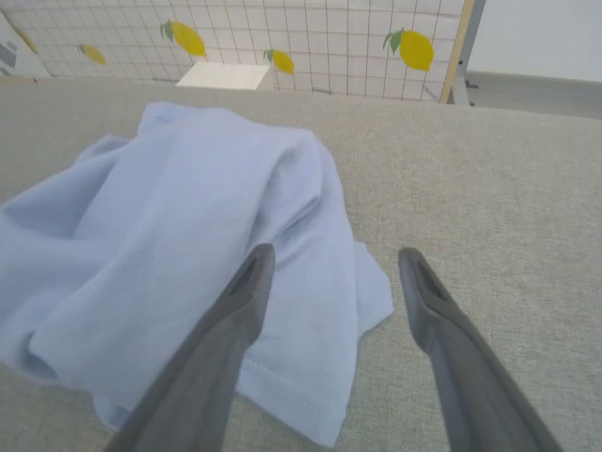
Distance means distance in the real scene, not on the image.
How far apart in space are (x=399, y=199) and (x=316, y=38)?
0.611 meters

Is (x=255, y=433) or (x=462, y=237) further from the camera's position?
(x=462, y=237)

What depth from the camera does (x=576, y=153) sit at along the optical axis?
25.3 centimetres

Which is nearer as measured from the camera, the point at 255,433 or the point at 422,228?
the point at 255,433

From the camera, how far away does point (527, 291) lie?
18.1cm

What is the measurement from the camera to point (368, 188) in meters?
0.243

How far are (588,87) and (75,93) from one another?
1103 millimetres

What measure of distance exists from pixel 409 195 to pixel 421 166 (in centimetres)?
3.5

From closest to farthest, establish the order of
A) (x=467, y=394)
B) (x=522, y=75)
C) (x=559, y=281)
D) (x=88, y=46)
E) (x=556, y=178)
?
1. (x=467, y=394)
2. (x=559, y=281)
3. (x=556, y=178)
4. (x=522, y=75)
5. (x=88, y=46)

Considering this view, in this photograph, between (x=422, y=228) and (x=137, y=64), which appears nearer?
(x=422, y=228)

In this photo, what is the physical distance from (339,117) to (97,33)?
873mm

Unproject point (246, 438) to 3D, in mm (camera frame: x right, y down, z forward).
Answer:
(-27, 105, 156)

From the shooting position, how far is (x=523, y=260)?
0.635 ft

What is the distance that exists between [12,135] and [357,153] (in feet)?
1.210

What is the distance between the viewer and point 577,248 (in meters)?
0.196

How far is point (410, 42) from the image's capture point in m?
0.642

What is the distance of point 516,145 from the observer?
0.264m

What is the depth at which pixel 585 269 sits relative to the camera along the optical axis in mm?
186

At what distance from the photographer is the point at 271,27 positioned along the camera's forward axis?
0.705 m

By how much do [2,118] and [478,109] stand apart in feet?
1.743

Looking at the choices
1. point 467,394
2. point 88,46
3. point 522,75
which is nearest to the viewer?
point 467,394

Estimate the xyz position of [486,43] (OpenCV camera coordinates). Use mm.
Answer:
(463, -458, 743)

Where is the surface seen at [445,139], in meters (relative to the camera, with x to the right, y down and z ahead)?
(0.131, -0.078, 0.275)
